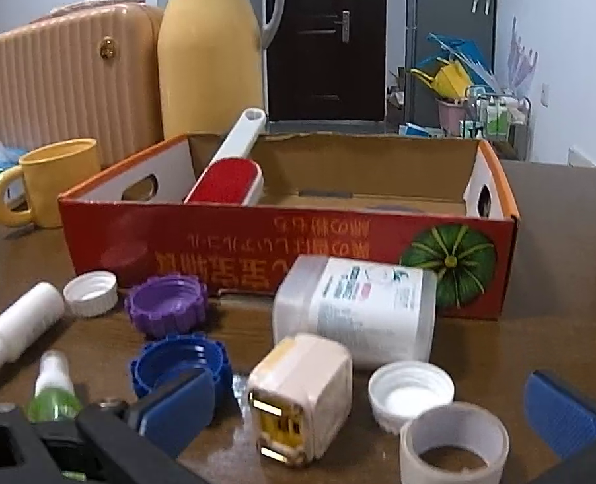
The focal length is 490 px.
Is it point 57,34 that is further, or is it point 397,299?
point 57,34

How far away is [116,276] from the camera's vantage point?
35.9 centimetres

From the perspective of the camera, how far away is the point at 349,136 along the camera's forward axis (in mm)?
497

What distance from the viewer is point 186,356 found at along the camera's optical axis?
267 millimetres

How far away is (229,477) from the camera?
20.0cm

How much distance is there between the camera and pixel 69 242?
1.176 ft

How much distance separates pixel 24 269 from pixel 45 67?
0.34 meters

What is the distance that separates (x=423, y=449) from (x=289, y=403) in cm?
6.3

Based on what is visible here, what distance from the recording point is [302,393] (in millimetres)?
194

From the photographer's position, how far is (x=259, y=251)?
1.033 ft

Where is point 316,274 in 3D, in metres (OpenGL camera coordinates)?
(0.010, -0.018, -0.275)

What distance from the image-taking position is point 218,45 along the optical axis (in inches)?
22.41

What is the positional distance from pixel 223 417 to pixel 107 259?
0.574ft

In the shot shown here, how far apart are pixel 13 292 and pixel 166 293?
0.16m

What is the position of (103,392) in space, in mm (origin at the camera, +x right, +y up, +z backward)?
(-113, -83, -256)

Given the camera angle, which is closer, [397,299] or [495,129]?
[397,299]

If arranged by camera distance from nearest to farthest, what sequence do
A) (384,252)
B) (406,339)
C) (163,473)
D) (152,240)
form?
(163,473) < (406,339) < (384,252) < (152,240)

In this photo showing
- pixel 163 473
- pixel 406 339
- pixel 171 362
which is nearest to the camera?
pixel 163 473

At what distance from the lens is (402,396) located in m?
0.22

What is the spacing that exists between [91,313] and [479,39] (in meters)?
3.04

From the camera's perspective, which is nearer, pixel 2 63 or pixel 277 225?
pixel 277 225

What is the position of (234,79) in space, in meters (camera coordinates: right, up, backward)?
(-0.083, 0.203, -0.593)

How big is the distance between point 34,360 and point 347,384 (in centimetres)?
20.7
